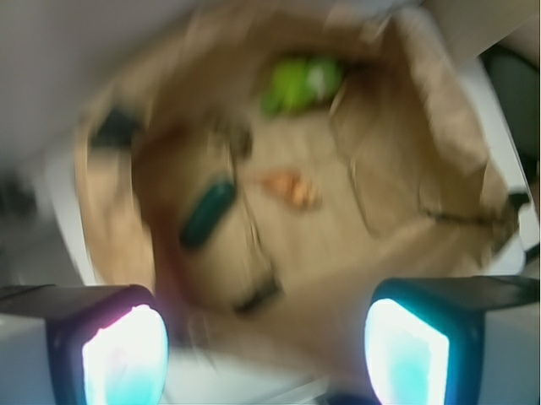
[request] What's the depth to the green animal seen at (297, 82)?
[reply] 22.5 cm
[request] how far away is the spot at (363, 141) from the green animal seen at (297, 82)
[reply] 8.5 cm
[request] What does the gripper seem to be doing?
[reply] Probably reaching to pick up a small object
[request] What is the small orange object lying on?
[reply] Brown paper
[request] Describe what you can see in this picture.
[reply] A blurry view from above shows several small objects scattered on crumpled brown paper, including a bright green item, a dark green elongated one and an orange one. Two dark gripper fingers with glowing, bluish-white pads reach in from the bottom corners.
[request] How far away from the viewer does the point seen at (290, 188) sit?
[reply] 23.5 cm
